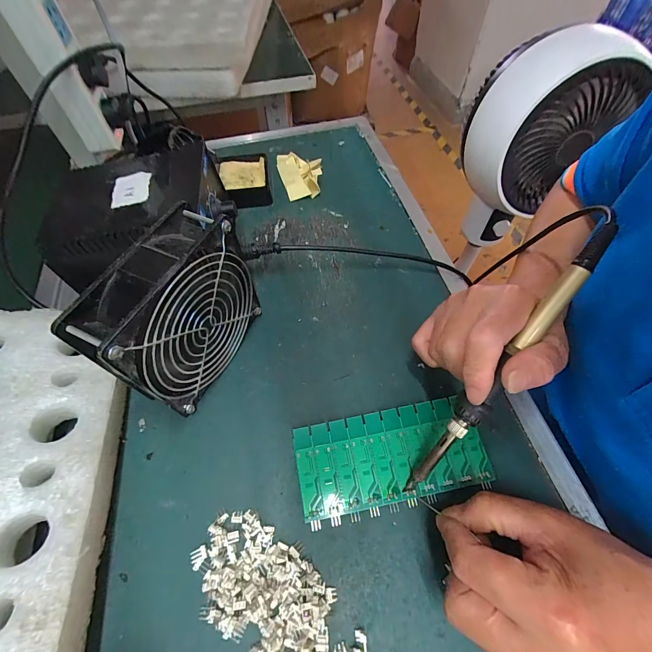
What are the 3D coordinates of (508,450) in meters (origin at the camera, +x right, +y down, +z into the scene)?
(0.143, 0.098, 0.256)

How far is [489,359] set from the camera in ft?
0.627

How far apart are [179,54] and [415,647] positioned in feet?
2.368

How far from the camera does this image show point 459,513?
20.5cm

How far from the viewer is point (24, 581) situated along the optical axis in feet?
0.576

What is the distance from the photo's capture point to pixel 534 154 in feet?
1.612

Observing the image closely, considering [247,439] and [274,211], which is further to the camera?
[274,211]

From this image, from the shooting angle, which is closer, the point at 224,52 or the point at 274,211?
the point at 274,211

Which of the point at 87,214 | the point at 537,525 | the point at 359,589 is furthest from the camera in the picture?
the point at 87,214

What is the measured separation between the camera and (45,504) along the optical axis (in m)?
0.199

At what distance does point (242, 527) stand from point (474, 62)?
2.255 meters

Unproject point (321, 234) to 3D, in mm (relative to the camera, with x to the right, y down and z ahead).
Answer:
(-5, -105, 376)

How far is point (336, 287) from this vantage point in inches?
13.34

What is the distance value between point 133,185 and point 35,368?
168 millimetres

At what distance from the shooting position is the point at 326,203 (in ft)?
1.315

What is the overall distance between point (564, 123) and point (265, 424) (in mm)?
568

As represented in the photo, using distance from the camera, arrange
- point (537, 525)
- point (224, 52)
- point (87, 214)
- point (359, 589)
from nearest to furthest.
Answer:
point (537, 525) < point (359, 589) < point (87, 214) < point (224, 52)

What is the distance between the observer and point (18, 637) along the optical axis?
6.33 inches

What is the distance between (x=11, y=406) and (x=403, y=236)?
37.0cm

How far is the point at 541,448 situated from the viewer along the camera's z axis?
0.822 ft

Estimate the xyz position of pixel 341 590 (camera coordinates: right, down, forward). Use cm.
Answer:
(1.0, 17.0, 21.0)

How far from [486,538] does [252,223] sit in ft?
1.185

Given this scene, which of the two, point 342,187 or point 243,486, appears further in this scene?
point 342,187
